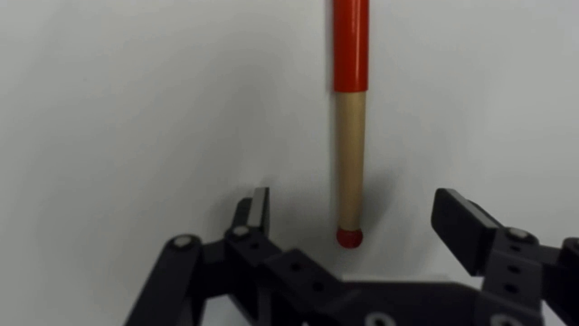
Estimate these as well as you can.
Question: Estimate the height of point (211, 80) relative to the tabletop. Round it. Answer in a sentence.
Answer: Measured up from the tabletop, point (211, 80) is at 0cm.

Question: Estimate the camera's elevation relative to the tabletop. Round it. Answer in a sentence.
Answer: The lens's height over the tabletop is 16cm.

